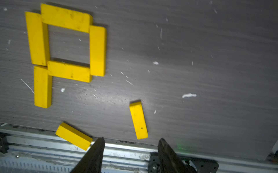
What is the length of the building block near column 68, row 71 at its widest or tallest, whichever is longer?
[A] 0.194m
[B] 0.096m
[B]
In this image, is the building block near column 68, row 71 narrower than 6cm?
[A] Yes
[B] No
[A]
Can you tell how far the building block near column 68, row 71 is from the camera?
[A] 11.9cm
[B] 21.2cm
[B]
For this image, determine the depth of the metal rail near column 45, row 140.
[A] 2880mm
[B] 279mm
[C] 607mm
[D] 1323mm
[B]
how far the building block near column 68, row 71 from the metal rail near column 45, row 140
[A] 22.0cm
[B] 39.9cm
[A]
